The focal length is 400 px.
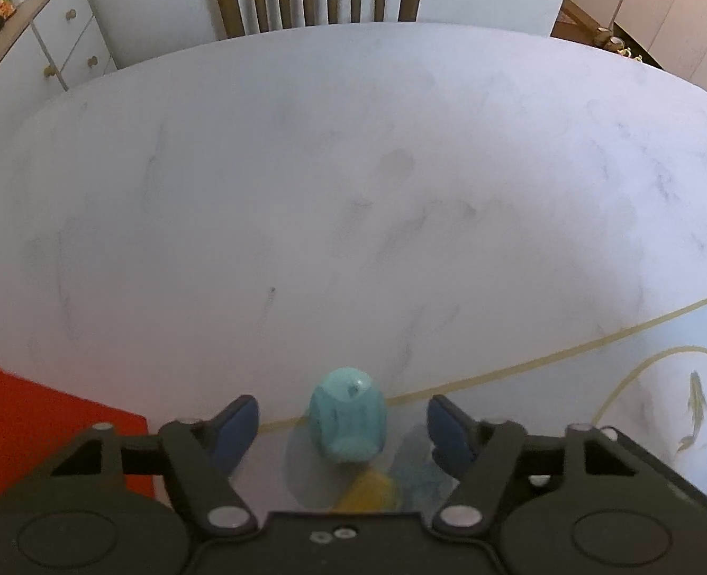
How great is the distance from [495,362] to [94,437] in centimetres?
15.6

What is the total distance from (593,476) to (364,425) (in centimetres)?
8.2

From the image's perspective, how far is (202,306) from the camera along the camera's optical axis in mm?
186

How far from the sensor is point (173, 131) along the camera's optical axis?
0.765ft

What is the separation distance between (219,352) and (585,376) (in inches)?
6.82

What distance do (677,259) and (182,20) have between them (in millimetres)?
940

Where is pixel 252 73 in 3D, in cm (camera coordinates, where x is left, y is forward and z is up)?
(7.3, 25.9, 15.8)

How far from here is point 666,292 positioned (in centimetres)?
18.6

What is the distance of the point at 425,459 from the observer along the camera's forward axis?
0.15 metres

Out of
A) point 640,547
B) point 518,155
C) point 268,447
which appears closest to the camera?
point 640,547

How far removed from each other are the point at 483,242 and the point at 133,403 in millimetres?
186

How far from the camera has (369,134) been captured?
0.783ft

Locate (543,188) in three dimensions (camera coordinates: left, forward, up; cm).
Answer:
(-10.8, 20.6, 5.7)

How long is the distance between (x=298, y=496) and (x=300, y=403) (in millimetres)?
41

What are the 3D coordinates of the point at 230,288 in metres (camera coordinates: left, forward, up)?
(0.060, 0.191, 0.000)

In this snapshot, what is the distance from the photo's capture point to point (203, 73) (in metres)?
0.26

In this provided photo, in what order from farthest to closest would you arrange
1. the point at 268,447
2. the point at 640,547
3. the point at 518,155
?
the point at 518,155 → the point at 268,447 → the point at 640,547

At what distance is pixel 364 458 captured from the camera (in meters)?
0.13

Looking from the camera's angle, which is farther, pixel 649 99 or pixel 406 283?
pixel 649 99

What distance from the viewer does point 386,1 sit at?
67.3cm

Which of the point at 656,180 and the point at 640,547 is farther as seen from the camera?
the point at 656,180

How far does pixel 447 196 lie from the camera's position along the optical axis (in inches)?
8.13

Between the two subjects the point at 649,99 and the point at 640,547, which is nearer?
the point at 640,547
